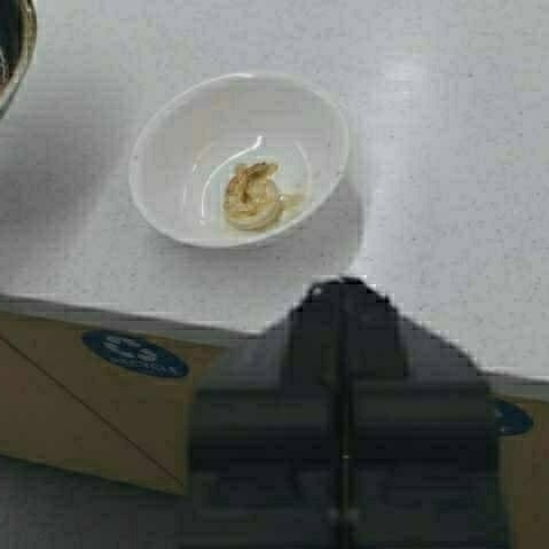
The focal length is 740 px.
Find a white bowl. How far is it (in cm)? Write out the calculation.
Location: (236, 119)
Edge pixels: (131, 161), (346, 161)
Size in the image = 346 − 131 = 215 px
Actual size ≈ 13.9 cm
Distance from the camera = focal length × actual size / size in the image = 740 × 13.9 / 215 = 47.8 cm
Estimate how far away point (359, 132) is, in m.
0.508
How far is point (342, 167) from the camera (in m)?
0.457
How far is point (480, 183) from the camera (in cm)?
48.2
